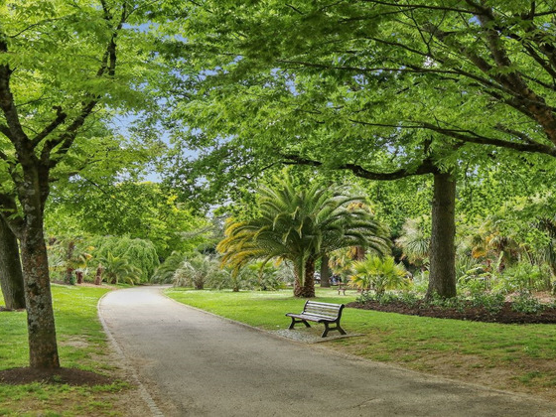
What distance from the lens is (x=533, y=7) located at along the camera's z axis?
19.4ft

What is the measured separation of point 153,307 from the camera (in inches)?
802

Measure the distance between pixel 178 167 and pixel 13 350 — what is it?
6957 mm

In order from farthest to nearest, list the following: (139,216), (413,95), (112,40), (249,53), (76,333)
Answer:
(139,216)
(76,333)
(413,95)
(112,40)
(249,53)

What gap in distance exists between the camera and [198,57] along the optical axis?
8.05m

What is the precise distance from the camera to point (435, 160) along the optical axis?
12.2 m

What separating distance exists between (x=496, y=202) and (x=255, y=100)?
38.3ft

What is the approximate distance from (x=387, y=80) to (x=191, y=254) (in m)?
44.9

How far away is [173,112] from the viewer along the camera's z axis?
1227 cm

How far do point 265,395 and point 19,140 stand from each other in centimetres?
486

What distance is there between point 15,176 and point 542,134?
34.2 ft

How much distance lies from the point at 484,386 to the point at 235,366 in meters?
3.84

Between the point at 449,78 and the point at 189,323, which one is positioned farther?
the point at 189,323

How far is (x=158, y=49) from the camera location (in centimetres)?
764

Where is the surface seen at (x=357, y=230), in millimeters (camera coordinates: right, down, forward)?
(3709, 1035, 23197)

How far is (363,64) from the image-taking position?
7666 millimetres

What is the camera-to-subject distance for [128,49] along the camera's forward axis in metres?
8.31

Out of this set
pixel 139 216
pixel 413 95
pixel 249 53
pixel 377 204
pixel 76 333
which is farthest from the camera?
pixel 377 204

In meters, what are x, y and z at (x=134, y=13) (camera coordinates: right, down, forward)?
(-2.13, -2.90, 7.70)

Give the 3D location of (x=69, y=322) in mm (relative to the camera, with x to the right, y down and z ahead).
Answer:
(-5710, 3120, 14324)

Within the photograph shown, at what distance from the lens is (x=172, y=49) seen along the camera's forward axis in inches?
297

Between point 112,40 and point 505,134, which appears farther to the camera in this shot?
point 505,134
